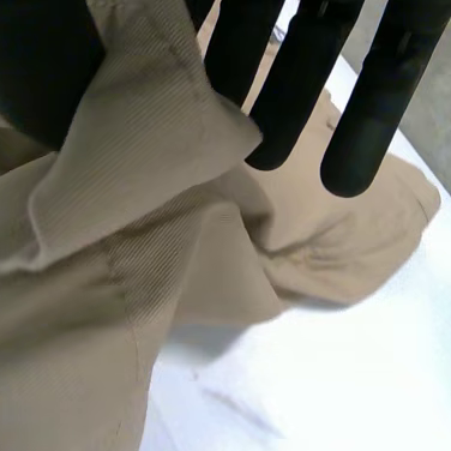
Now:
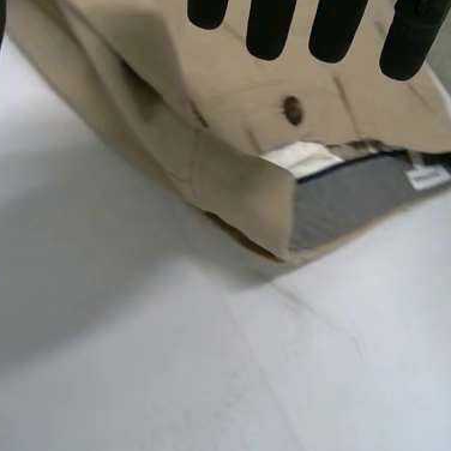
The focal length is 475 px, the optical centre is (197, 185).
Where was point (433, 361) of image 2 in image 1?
out of view
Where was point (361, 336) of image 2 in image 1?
out of view
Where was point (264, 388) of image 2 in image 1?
out of view
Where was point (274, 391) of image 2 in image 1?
out of view
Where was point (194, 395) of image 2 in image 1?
out of view
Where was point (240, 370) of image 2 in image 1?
out of view
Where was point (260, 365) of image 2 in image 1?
out of view
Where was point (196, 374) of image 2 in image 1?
out of view
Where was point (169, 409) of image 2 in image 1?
out of view
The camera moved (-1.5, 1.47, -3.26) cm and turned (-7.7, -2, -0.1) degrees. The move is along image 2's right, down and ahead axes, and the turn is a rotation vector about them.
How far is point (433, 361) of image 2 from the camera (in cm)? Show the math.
Same point in image 1: out of view, so can't triangulate
Estimated depth ≈ 28.2 cm
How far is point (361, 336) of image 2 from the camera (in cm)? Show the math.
Same point in image 1: out of view, so can't triangulate
Estimated depth ≈ 25.3 cm
